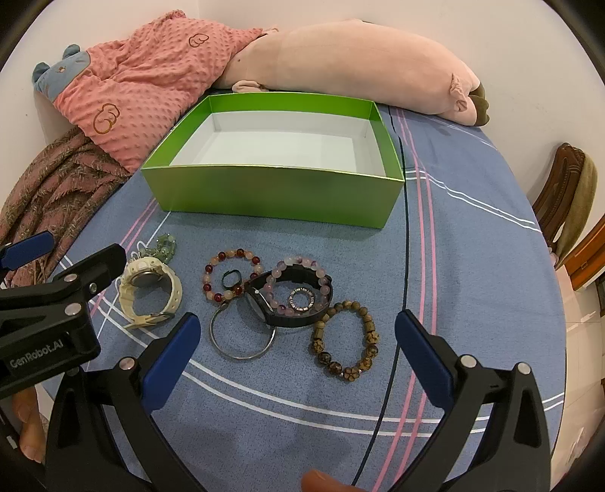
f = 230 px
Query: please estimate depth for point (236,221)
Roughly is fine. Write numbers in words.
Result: Twenty-five centimetres.
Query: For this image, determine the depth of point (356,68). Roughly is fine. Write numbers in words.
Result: Thirty-seven centimetres.
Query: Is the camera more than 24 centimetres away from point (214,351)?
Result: Nope.
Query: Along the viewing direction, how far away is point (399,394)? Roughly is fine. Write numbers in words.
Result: Sixteen centimetres.
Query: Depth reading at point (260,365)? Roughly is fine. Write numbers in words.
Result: Seventeen centimetres.
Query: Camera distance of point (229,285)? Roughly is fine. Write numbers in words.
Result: Twenty-one centimetres.
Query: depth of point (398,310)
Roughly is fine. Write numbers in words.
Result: Twenty centimetres.
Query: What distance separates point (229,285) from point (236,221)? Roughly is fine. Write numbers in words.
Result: Eight centimetres.
